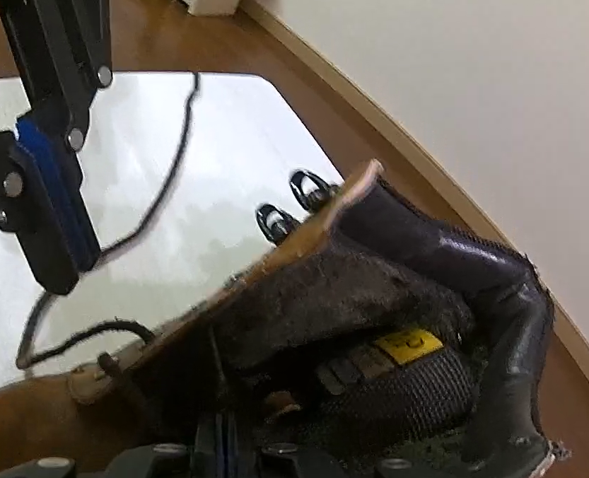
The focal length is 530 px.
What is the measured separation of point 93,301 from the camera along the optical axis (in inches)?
11.66

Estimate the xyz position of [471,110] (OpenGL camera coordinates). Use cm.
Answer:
(59.4, 43.6, -167.7)

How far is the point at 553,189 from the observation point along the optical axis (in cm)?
154.8

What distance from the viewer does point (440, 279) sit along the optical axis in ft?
0.67

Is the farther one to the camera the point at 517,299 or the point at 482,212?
the point at 482,212

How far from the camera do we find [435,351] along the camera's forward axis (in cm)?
17.6

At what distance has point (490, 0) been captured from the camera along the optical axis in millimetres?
1512

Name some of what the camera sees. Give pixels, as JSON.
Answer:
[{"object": "bootlace", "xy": [161, 199]}]

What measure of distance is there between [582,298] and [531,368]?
64.60 inches

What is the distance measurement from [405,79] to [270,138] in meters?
1.47

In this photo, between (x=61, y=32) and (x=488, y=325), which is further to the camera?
(x=488, y=325)

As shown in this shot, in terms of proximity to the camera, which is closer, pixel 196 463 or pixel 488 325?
pixel 196 463

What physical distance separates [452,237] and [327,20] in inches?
77.31

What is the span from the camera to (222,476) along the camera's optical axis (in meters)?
0.09

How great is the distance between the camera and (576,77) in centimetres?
139.6

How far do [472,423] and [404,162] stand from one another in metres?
1.83

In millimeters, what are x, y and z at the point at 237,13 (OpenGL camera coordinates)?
(-224, 1022, -2234)

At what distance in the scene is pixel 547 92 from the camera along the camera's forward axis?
4.848 ft
